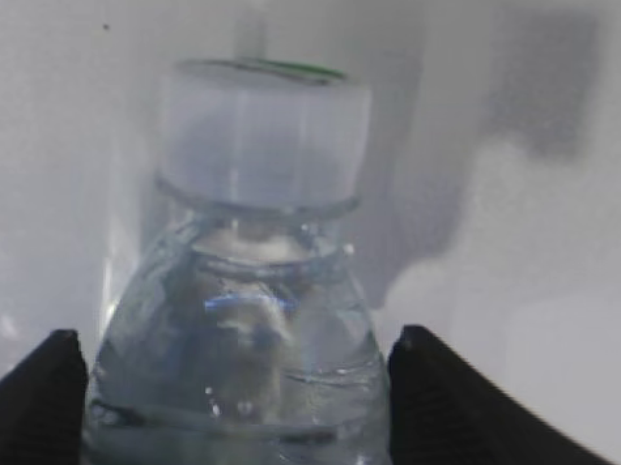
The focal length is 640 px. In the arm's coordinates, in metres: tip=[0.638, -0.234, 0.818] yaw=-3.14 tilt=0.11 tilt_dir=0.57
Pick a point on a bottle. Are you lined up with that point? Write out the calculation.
Bottle: at (235, 432)
Where the gripper would land: (234, 345)
Offset right in the image ≈ 0.002 m
Offset up in the image ≈ 0.001 m
Image right, in the arm's axes = (cos(yaw), sin(yaw)) = (cos(-3.14), sin(-3.14)) = (-1.000, -0.002)
Image up, in the arm's axes = (-sin(yaw), cos(yaw)) = (0.002, -1.000)
Move = offset right * image right + offset up * image up = 0.002 * (-1.000, -0.002) + 0.001 * (0.002, -1.000) = (-0.002, -0.001) m
Goal = tip + move = (0.638, -0.234) + (-0.002, -0.001) = (0.636, -0.235) m
Distance to move = sqrt((-0.002)^2 + (-0.001)^2) = 0.002 m
Lined up (within 0.02 m)? 0.002 < 0.02, so yes
